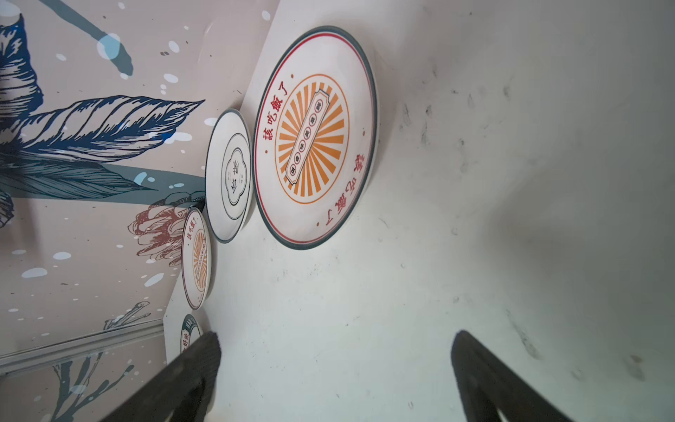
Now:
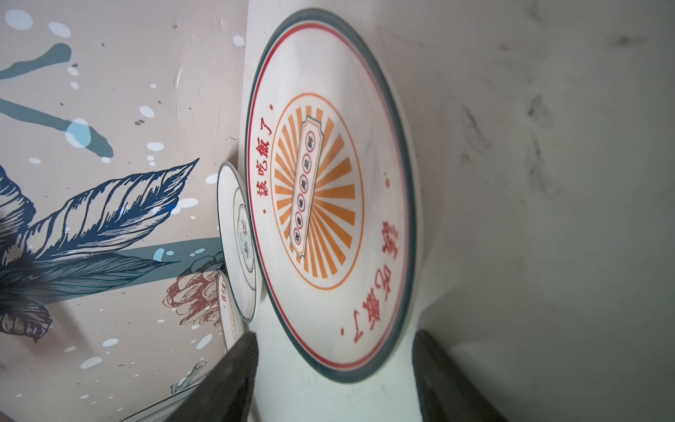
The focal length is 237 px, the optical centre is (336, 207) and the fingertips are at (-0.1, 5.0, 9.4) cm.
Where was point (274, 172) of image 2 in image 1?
[281, 123]
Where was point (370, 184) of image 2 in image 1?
[354, 135]
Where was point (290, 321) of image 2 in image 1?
[275, 226]
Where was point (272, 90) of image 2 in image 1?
[296, 65]
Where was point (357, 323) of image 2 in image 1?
[329, 215]
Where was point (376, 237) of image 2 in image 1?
[351, 164]
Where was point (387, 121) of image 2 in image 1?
[371, 103]
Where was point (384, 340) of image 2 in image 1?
[345, 214]
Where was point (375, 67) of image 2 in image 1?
[370, 73]
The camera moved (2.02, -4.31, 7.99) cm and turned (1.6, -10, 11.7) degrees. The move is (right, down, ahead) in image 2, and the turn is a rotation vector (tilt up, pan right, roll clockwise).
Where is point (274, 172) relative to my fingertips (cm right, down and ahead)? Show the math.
In image 1: (281, 123)
Lens distortion: small
Without the rotation = (281, 123) rotated by (-1.6, 10, -11.7) degrees = (309, 141)
Shift in x = 309 - 274 = 35 px
Pixels from centre = 309 - 336 = -27 px
Depth = (focal length · move right - pixels from centre · move ahead) / shift = (237 · 2.02 - (-27) · 7.99) / 35 = (478.74 - (-215.73)) / 35 = 694.47 / 35 = 19.8 cm
Right of the camera = (x - centre x) · depth / focal length = (274 - 336) · 19.8 / 237 = -5.2 cm
Down from the camera = (y - centre y) · depth / focal length = (172 - 207) · 19.8 / 237 = -2.9 cm
Offset = (right, down, depth) - fingertips = (-5.2, -2.9, 19.8) - (-0.1, 5.0, 9.4) = (-5.1, -7.9, 10.4) cm
Between the fingers? no
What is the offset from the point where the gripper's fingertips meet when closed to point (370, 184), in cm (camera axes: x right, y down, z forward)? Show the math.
In image 1: (354, 135)
Lens distortion: small, but non-square pixels can throw off triangulation
Depth ≈ 10.1 cm
Right of the camera = (x - centre x) · depth / focal length = (370 - 336) · 10.1 / 237 = 1.4 cm
Down from the camera = (y - centre y) · depth / focal length = (184 - 207) · 10.1 / 237 = -1.0 cm
Offset = (right, down, depth) - fingertips = (1.4, -1.0, 10.1) - (-0.1, 5.0, 9.4) = (1.5, -6.0, 0.7) cm
Between the fingers? no
